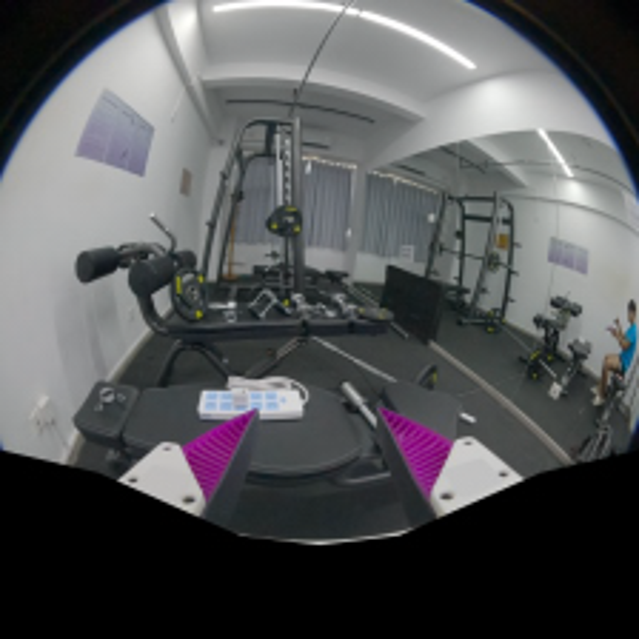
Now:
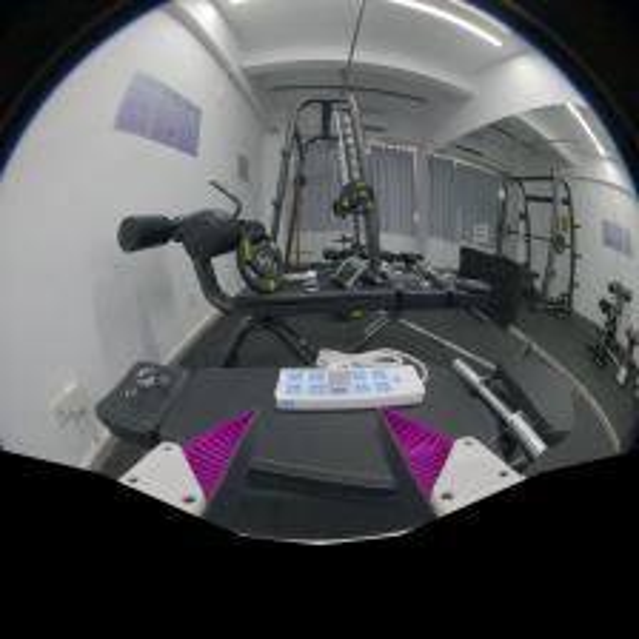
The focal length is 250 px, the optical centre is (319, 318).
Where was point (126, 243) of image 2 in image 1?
[83, 275]
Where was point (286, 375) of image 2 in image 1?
[205, 395]
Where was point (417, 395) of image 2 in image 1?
[298, 412]
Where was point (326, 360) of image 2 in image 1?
[233, 385]
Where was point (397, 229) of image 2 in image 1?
[329, 244]
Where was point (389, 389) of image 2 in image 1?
[276, 407]
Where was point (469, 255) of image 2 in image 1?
[394, 273]
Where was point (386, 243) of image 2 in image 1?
[315, 259]
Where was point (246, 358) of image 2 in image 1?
[180, 370]
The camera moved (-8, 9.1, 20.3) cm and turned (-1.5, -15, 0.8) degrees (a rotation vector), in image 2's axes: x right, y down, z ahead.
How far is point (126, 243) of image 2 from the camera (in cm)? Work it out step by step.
Match in image 1: (83, 275)
Lens distortion: too large to triangulate
Depth by eye: about 67.9 cm
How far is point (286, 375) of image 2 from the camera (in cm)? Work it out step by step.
Match in image 1: (205, 395)
Lens distortion: too large to triangulate
Depth by eye: about 52.2 cm
